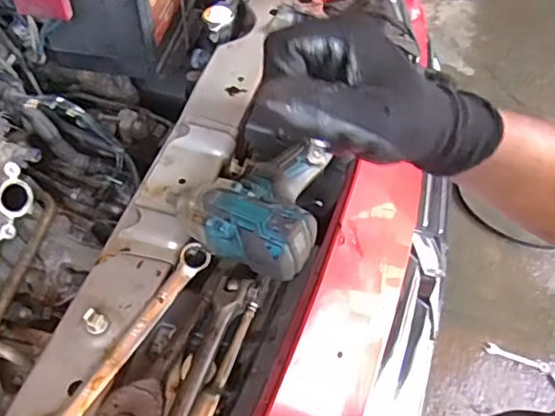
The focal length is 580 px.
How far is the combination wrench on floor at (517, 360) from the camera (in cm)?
142.7
